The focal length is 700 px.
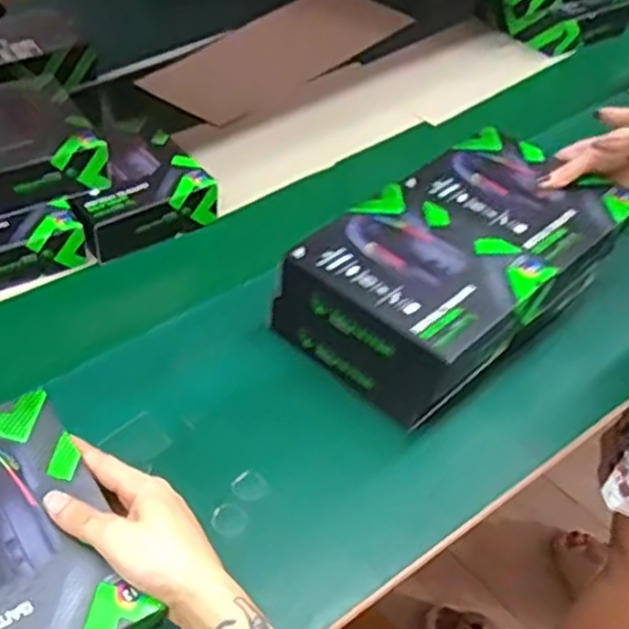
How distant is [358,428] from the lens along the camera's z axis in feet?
2.11

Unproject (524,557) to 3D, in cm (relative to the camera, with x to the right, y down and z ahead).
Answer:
(40.9, 48.5, 140.4)

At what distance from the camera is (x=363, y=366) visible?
657mm

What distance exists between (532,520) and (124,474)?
111.1 centimetres

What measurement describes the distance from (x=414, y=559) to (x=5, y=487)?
32.0cm

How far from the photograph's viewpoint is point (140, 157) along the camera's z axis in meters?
0.85

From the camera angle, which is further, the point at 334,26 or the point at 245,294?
the point at 334,26

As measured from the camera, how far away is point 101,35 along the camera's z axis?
136.0 centimetres

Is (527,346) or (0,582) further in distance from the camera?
(527,346)

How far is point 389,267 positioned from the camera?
0.65 m

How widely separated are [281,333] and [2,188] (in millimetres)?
337

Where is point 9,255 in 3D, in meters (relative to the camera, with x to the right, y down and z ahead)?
(-0.324, -0.063, 0.719)

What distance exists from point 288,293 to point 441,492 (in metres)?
0.23

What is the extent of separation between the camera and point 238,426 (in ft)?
2.08

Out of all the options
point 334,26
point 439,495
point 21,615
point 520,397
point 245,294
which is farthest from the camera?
point 334,26

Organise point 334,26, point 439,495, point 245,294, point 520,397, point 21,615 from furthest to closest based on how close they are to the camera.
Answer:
point 334,26 → point 245,294 → point 520,397 → point 439,495 → point 21,615

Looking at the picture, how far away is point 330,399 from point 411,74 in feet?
2.10

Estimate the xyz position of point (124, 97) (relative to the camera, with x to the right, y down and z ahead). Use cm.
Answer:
(-29.2, -32.2, 108.9)

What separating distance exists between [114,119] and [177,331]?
0.51 m

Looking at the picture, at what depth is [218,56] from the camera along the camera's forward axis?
113.3 centimetres

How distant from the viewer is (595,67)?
121.4 cm

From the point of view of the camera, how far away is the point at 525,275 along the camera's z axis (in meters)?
0.65

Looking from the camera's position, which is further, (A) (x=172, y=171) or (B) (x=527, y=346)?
(A) (x=172, y=171)
